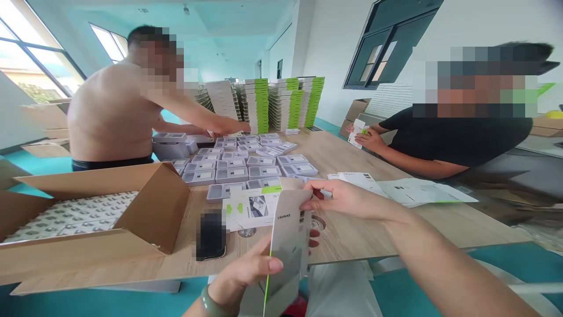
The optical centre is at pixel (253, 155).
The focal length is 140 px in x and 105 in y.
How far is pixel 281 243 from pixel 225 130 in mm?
546

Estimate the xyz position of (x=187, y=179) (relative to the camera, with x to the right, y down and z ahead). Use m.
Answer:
(-0.282, 0.134, 0.585)

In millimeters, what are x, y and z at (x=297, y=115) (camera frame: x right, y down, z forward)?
(333, -415, 1038)

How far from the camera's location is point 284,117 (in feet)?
3.45

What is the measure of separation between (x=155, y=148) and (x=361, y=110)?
2715mm

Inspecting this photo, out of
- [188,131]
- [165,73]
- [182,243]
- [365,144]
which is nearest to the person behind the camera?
[182,243]

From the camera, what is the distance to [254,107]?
0.95 metres

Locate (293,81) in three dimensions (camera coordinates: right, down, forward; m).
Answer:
(0.283, -0.705, 0.968)

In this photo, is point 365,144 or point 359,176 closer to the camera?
point 359,176

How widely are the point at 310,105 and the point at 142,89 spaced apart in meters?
1.06

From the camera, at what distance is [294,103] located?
991 millimetres

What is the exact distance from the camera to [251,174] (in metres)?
0.59

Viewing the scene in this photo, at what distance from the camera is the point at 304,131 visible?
1110mm

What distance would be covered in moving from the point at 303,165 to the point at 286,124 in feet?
1.98

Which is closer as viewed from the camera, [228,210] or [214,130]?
[228,210]

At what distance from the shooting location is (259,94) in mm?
895

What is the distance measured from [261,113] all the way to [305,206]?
0.91m

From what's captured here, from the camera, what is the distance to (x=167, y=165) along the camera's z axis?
43.3cm

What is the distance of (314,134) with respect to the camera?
1064mm

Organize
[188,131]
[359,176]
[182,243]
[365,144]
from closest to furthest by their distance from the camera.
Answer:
[182,243], [359,176], [365,144], [188,131]

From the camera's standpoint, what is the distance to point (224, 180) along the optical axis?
565 millimetres

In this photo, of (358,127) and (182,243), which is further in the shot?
(358,127)

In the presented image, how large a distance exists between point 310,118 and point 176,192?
116.2 centimetres
